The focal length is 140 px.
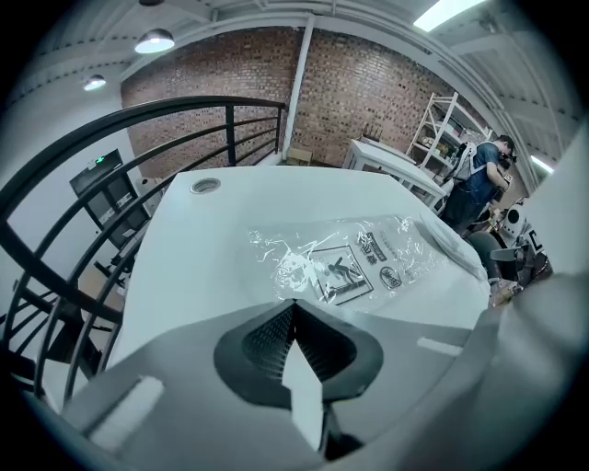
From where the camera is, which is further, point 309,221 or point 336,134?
point 336,134

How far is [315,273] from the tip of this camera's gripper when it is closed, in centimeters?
6.4

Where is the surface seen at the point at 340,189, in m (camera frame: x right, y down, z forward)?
(0.116, -0.113, 0.335)

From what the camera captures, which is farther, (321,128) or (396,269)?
(321,128)

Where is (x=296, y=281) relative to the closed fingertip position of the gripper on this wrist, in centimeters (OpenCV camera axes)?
(-0.5, 0.3, 5.1)

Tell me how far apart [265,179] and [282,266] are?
21.6 cm

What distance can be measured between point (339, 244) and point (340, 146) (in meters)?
2.607

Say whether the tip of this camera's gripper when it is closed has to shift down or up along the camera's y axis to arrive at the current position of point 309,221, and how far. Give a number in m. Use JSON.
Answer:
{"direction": "up", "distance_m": 0.075}

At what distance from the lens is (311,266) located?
177mm

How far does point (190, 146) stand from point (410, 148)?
446.5 cm

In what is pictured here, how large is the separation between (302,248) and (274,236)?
0.043 meters

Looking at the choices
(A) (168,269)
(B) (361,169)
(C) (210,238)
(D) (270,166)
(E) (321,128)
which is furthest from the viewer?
(E) (321,128)

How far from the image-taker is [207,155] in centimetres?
84.1

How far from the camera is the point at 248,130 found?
216.7 centimetres

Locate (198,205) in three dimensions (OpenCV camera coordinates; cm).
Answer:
(-16.7, -5.0, 21.4)

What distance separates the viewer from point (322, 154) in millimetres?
2320

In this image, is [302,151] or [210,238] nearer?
[210,238]

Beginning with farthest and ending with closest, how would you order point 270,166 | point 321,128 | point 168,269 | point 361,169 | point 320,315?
point 321,128, point 361,169, point 270,166, point 168,269, point 320,315

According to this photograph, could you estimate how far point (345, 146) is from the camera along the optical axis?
2145mm

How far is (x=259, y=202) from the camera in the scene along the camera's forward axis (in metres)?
0.245

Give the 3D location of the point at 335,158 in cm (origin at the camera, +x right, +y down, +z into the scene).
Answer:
(75.6, -138.3, 233.3)

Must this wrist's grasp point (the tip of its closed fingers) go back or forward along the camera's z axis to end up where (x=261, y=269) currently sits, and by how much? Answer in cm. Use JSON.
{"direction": "forward", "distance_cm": 5.3}

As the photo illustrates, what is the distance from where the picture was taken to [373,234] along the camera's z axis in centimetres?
24.1

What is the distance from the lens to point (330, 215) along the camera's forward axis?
10.04 inches

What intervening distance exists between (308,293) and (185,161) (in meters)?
4.092

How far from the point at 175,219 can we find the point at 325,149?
2.658 meters

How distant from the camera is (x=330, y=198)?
0.297 m
